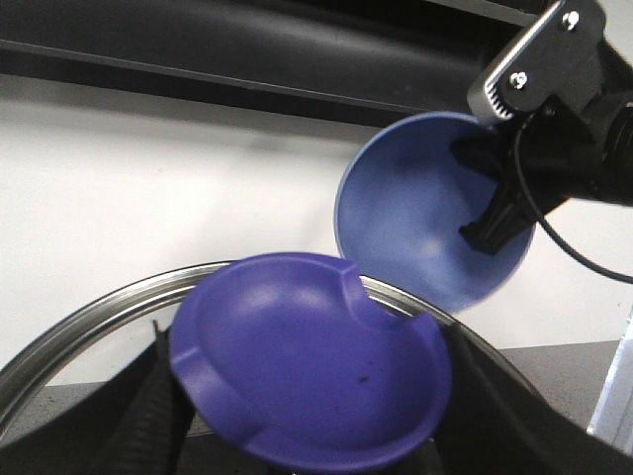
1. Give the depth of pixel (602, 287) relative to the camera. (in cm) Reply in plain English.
Pixel (602, 287) sits 74.4cm from the camera.
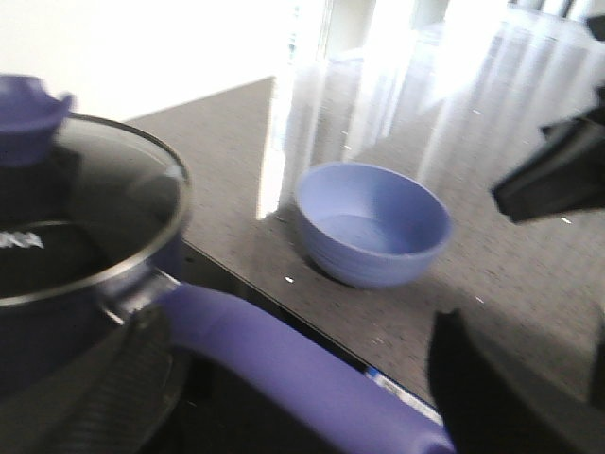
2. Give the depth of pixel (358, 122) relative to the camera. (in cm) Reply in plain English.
Pixel (358, 122) sits 74.3cm from the camera.
